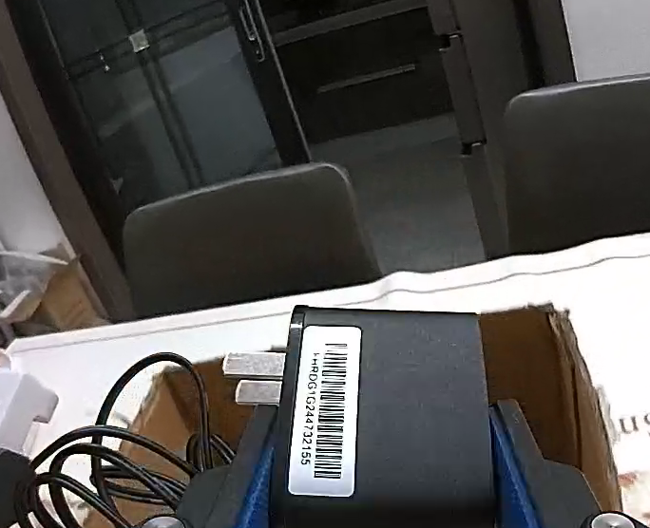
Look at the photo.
### Now determine: the surface at (x=267, y=466) or the surface at (x=46, y=360), which is farther from the camera?
I think the surface at (x=46, y=360).

### Now determine: the surface at (x=35, y=145) or the black power adapter @ (x=385, y=422), which is farther from the camera?
I think the surface at (x=35, y=145).

### Now determine: the surface at (x=544, y=327) or the surface at (x=538, y=141), which is farther from the camera?
I think the surface at (x=538, y=141).

### Now determine: the surface at (x=7, y=432) or the surface at (x=73, y=162), which is farther from the camera?
I think the surface at (x=73, y=162).

